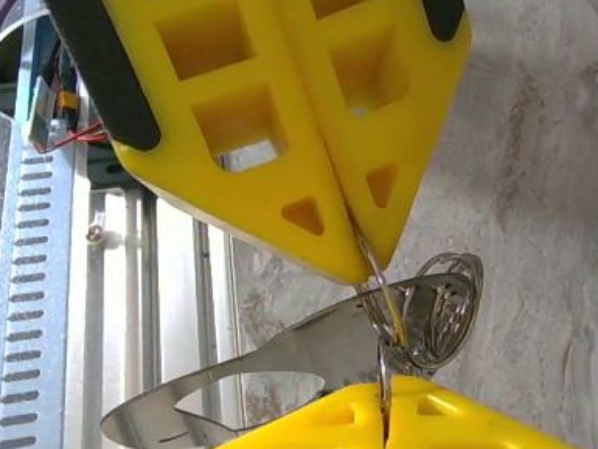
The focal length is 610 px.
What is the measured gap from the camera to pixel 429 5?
0.08 m

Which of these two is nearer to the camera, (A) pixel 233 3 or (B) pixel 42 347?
(A) pixel 233 3

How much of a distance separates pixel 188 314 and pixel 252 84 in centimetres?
28.6

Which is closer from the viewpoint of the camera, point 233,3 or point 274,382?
point 233,3

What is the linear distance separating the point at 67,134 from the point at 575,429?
13.69 inches

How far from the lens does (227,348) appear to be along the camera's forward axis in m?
0.34

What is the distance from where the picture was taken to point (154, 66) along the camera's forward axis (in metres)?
0.08

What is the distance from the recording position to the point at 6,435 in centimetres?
33.2

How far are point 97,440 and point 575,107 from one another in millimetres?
358

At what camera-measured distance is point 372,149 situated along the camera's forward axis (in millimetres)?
84

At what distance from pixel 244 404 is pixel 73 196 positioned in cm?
16.4

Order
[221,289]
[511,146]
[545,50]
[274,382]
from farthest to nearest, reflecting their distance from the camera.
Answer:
[545,50] → [511,146] → [221,289] → [274,382]

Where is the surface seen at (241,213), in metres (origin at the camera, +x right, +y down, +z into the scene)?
(-0.007, -0.002, 0.083)

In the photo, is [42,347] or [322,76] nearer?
[322,76]

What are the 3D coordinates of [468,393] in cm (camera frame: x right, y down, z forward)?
(9.3, 9.3, 32.9)

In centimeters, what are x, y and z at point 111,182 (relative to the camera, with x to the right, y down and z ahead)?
(-11.2, -2.6, 38.3)

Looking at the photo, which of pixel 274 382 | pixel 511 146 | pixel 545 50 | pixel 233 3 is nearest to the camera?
pixel 233 3

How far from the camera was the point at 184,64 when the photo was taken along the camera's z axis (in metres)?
0.09

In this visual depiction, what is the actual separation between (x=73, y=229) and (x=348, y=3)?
320mm

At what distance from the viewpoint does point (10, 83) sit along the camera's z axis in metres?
0.42

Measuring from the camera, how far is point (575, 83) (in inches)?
16.11

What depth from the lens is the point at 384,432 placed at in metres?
0.08

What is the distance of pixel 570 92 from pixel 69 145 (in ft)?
1.11
